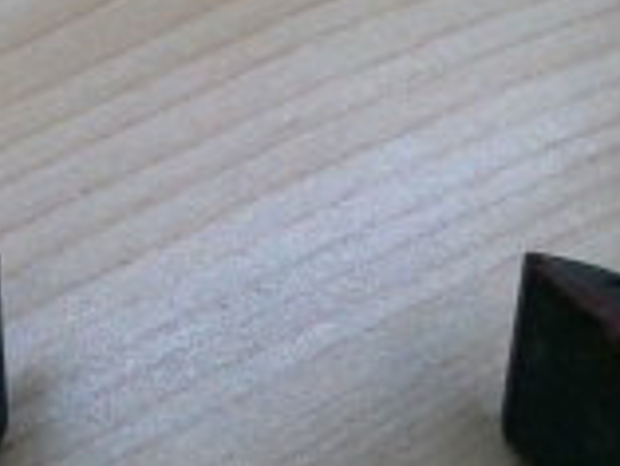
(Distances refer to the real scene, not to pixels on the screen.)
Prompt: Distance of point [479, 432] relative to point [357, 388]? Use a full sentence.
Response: Measured point to point, point [357, 388] and point [479, 432] are 2.3 centimetres apart.

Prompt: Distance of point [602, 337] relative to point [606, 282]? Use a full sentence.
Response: Measured point to point, point [606, 282] and point [602, 337] are 1.6 centimetres apart.

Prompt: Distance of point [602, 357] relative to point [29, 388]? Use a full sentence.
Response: Measured point to point, point [29, 388] and point [602, 357] are 9.0 centimetres apart.

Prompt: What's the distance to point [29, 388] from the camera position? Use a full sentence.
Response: In this image, the depth of point [29, 388] is roughly 14.0 centimetres.

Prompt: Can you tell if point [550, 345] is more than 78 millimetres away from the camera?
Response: yes

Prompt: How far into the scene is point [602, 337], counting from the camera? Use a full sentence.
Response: The estimated depth of point [602, 337] from the camera is 9.8 centimetres.

